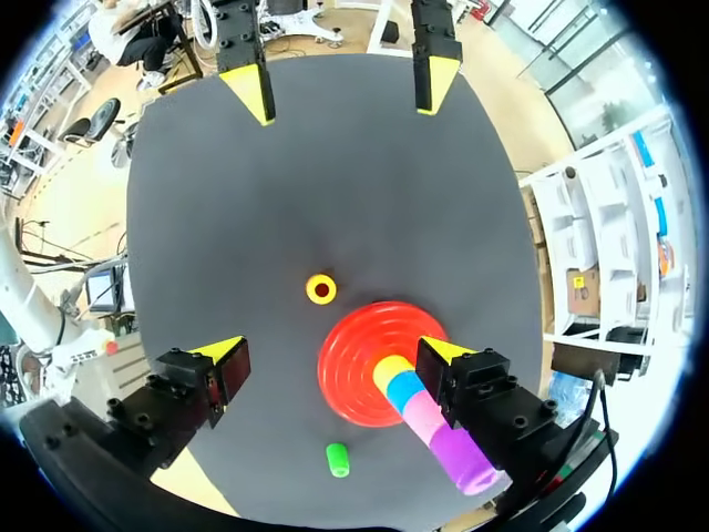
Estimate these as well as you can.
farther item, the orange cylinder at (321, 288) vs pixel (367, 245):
pixel (367, 245)
